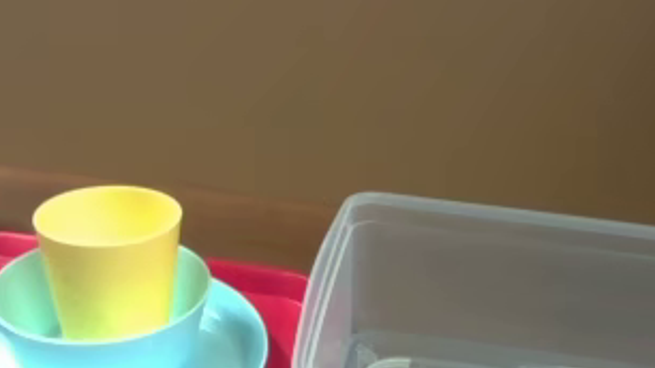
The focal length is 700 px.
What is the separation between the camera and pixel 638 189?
0.58 m

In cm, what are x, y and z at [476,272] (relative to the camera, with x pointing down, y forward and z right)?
(5.1, 39.2, 8.4)

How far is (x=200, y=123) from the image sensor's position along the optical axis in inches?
24.32

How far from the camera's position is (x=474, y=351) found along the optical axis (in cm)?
40.9

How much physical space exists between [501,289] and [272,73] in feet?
0.95

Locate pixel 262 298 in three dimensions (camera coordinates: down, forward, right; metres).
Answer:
(0.078, 0.466, -0.044)

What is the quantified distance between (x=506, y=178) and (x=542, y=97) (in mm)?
74

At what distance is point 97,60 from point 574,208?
17.00 inches

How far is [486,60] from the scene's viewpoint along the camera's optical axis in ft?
1.85

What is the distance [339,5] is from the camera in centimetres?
56.5

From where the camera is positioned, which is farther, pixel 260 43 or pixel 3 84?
pixel 3 84

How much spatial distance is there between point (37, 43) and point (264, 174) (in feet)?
0.75

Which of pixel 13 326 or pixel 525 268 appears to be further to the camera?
pixel 525 268

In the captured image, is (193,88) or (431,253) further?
(193,88)

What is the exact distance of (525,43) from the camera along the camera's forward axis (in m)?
0.56

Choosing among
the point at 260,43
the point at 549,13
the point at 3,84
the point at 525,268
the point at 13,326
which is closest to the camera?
the point at 13,326

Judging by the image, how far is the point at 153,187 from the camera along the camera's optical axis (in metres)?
0.64

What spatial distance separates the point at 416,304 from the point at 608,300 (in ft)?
0.35

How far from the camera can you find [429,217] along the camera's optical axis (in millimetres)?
382

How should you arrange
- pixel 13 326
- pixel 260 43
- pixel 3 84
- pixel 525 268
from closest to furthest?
pixel 13 326 → pixel 525 268 → pixel 260 43 → pixel 3 84

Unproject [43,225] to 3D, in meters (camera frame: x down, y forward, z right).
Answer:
(0.021, 0.351, -0.144)

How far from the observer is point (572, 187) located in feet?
1.94

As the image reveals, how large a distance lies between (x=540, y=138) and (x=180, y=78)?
307 mm
